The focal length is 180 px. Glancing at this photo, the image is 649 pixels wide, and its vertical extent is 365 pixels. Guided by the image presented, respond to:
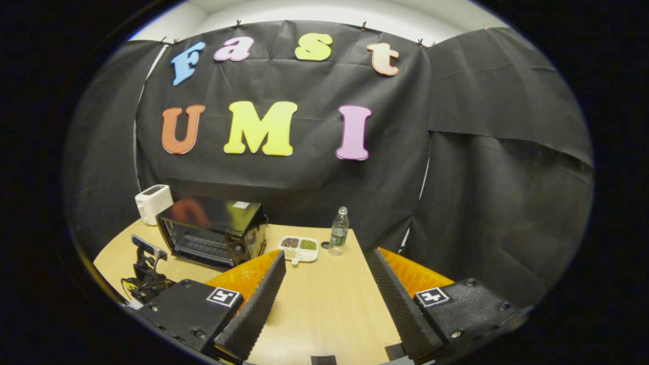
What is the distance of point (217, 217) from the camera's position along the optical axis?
49.4 cm

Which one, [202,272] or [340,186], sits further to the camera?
[340,186]

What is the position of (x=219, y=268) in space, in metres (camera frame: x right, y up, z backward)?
(-0.351, -0.328, -0.454)

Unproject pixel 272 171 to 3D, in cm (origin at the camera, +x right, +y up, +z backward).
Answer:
(-23.3, 5.7, -78.3)

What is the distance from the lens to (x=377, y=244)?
3.060ft

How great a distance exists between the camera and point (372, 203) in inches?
34.13

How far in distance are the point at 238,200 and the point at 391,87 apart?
97.8 cm

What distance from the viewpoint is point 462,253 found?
1.711 feet

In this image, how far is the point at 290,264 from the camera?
0.576 m

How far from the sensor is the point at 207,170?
71.3 cm

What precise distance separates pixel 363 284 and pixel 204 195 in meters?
0.814

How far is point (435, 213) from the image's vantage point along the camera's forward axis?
2.399 ft

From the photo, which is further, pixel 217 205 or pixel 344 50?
pixel 344 50

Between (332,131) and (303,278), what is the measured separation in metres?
0.681

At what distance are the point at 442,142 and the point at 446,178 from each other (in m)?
0.202

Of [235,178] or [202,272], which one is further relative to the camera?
[235,178]

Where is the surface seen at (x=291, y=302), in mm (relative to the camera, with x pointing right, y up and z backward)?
(-92, -385, -387)

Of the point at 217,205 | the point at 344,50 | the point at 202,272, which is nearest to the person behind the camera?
the point at 202,272

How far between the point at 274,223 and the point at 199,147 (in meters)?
0.568

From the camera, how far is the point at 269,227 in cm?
81.8

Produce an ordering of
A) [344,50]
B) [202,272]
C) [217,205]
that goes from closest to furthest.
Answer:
[202,272] < [217,205] < [344,50]

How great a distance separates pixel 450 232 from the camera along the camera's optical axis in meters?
0.618

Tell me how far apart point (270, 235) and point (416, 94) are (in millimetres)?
1094
